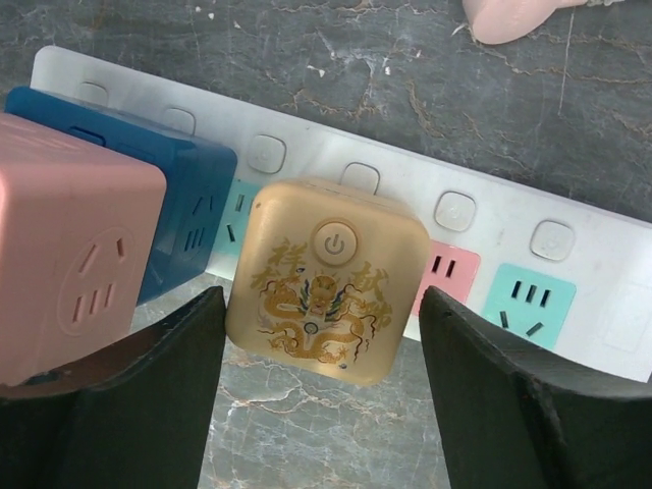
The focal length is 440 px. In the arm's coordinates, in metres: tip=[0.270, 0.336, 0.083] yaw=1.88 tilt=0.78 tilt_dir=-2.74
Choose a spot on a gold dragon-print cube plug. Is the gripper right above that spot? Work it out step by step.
Gold dragon-print cube plug: pixel (331, 278)
Spot straight below the gripper: (323, 295)
Gap right in the image ≈ 0.004 m
Gap up in the image ≈ 0.009 m
Image right, in the arm's axes = (cos(yaw), sin(yaw)) = (cos(1.88), sin(1.88)) = (-0.304, 0.953)
Image up, in the arm's axes = (-sin(yaw), cos(yaw)) = (-0.953, -0.304)
Move = gap right × image right + gap up × image up = 0.004 × (-0.304, 0.953) + 0.009 × (-0.953, -0.304) = (-0.010, 0.001) m
Goal = tip + move = (0.270, 0.336) + (-0.010, 0.001) = (0.260, 0.337) m
Length of the move = √((-0.010)² + 0.001²) = 0.010 m
Lined up (within 0.02 m)? 0.010 < 0.02, so yes
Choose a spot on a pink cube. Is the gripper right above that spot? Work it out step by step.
Pink cube: pixel (10, 239)
Spot straight below the gripper: (323, 295)
Gap right in the image ≈ -0.050 m
Gap up in the image ≈ 0.027 m
Image right, in the arm's axes = (cos(yaw), sin(yaw)) = (cos(1.88), sin(1.88)) = (-0.304, 0.953)
Image up, in the arm's axes = (-sin(yaw), cos(yaw)) = (-0.953, -0.304)
Move = gap right × image right + gap up × image up = -0.050 × (-0.304, 0.953) + 0.027 × (-0.953, -0.304) = (-0.011, -0.056) m
Goal = tip + move = (0.270, 0.336) + (-0.011, -0.056) = (0.259, 0.280) m
Length of the move = √((-0.011)² + (-0.056)²) = 0.057 m
Lined up (within 0.02 m)? 0.057 ≥ 0.02, so no
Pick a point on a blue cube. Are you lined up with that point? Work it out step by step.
Blue cube: pixel (173, 194)
Spot straight below the gripper: (323, 295)
Gap right in the image ≈ -0.047 m
Gap up in the image ≈ 0.035 m
Image right, in the arm's axes = (cos(yaw), sin(yaw)) = (cos(1.88), sin(1.88)) = (-0.304, 0.953)
Image up, in the arm's axes = (-sin(yaw), cos(yaw)) = (-0.953, -0.304)
Move = gap right × image right + gap up × image up = -0.047 × (-0.304, 0.953) + 0.035 × (-0.953, -0.304) = (-0.019, -0.055) m
Goal = tip + move = (0.270, 0.336) + (-0.019, -0.055) = (0.251, 0.281) m
Length of the move = √((-0.019)² + (-0.055)²) = 0.058 m
Lined up (within 0.02 m)? 0.058 ≥ 0.02, so no
